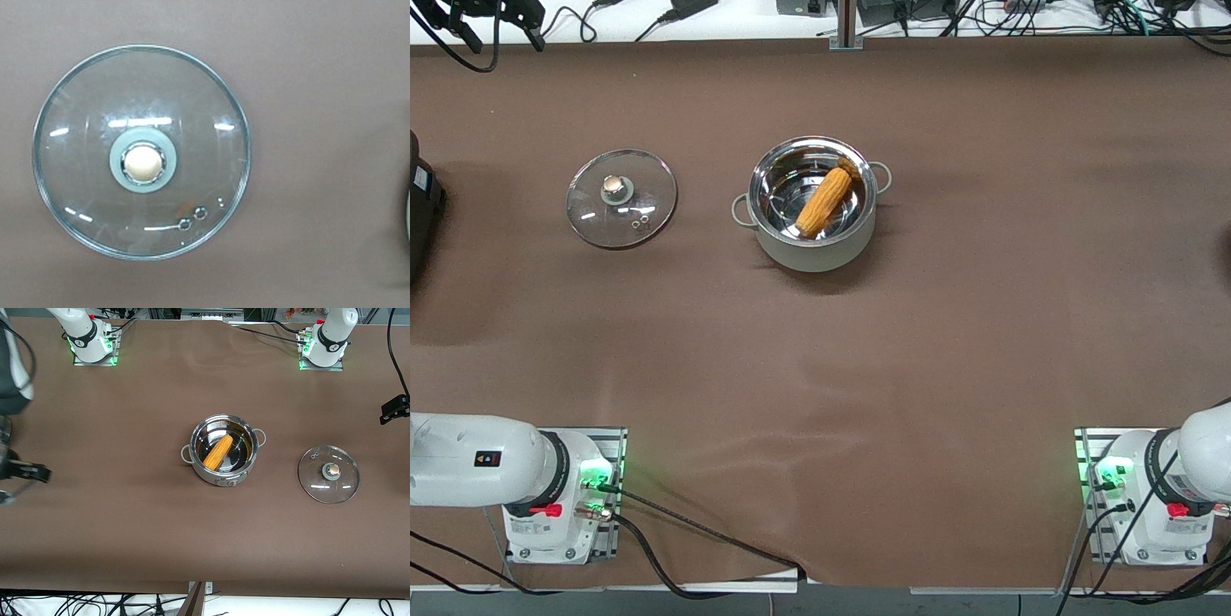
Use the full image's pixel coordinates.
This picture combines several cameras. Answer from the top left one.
The span of the lid at column 140, row 152 from edge to edge is 9.3in.
